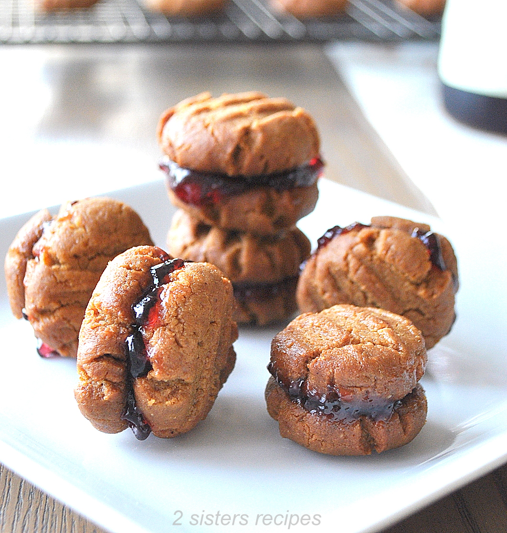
> I'm wondering how far the cookie bottom half seen at (343,430) is from the stacked sandwich cookie seen at (242,193).
1) 52 millimeters 2) 91 millimeters
2) 91 millimeters
> From the camera's point of view, which is nearer: the cookie bottom half seen at (343,430) or the stacked sandwich cookie seen at (242,193)?
1) the stacked sandwich cookie 2) the cookie bottom half
2) the cookie bottom half
> Compare the depth of the jam filling seen at (137,341) and the spot at (236,185); which is closer to the camera?
1) the spot at (236,185) 2) the jam filling seen at (137,341)
2) the jam filling seen at (137,341)
> Which of the two, the spot at (340,414) or the spot at (179,237), is further from the camera?
1) the spot at (340,414) 2) the spot at (179,237)
2) the spot at (179,237)
